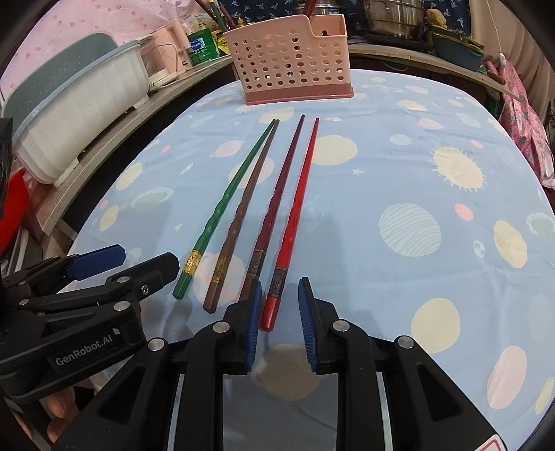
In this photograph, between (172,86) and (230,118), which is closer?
(230,118)

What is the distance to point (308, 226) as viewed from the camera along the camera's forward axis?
154mm

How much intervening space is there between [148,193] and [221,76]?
22.03 inches

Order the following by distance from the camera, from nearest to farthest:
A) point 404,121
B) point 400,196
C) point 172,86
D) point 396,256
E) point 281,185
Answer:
point 396,256 < point 400,196 < point 281,185 < point 404,121 < point 172,86

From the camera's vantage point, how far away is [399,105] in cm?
23.5

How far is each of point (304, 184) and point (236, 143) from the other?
12.3cm

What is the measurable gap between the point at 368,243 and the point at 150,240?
0.194 metres

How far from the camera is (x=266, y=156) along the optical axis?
0.701ft

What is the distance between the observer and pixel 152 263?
4.31 inches

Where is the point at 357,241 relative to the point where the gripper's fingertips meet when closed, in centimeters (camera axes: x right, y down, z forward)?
(5.2, -3.1, 0.9)

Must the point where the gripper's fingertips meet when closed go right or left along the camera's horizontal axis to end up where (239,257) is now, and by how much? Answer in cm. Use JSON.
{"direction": "left", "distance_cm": 2.9}

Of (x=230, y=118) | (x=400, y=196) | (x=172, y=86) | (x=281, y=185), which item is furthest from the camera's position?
(x=172, y=86)

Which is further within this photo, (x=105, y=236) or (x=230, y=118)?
(x=230, y=118)

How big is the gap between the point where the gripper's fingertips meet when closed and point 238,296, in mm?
28

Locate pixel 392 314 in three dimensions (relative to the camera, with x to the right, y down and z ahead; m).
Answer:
(0.066, 0.047, 0.105)

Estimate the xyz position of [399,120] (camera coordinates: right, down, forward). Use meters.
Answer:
(0.151, -0.141, 0.210)

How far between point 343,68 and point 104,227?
1.352 feet

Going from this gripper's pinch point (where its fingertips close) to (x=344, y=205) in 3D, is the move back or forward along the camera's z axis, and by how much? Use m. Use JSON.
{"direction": "forward", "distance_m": 0.028}

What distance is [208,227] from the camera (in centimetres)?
17.2

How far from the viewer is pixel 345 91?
0.890 ft

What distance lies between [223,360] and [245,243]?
10.1 centimetres

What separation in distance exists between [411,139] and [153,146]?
407 millimetres

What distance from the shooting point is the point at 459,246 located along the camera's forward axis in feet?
0.373

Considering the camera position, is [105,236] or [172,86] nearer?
[105,236]

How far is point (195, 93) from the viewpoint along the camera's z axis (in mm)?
472

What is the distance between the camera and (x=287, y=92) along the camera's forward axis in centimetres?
29.1

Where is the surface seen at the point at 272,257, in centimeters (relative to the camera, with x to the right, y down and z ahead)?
(-0.4, 1.6, 14.5)
